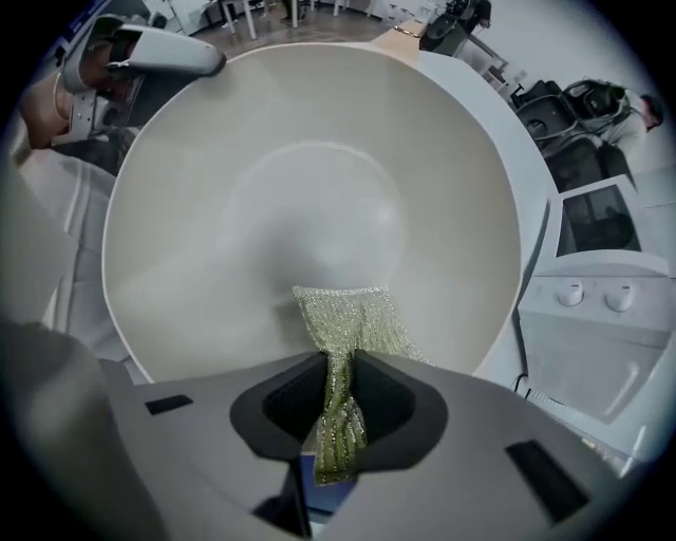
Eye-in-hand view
distance from camera to the spot at pixel (341, 387)? No need to be exact.
Answer:
The picture puts the spot at pixel (341, 387) at a depth of 9 cm.
